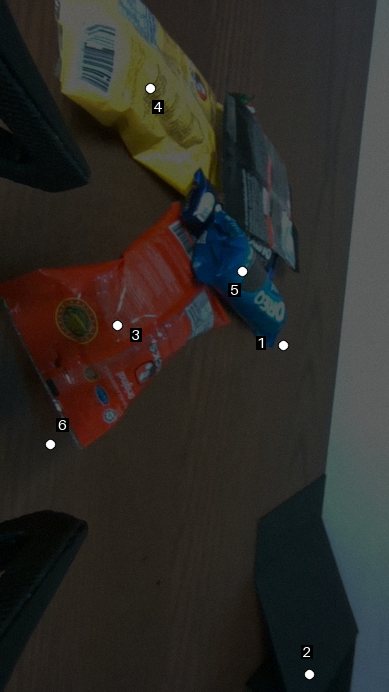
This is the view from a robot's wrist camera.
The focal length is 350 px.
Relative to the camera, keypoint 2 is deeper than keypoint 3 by 23.4 cm.
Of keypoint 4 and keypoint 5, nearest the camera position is keypoint 4.
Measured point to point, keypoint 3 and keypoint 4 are 14.4 cm apart.
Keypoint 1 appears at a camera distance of 44.6 cm.
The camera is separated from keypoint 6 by 23.9 cm.
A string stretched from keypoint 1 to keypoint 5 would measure 21.0 cm.
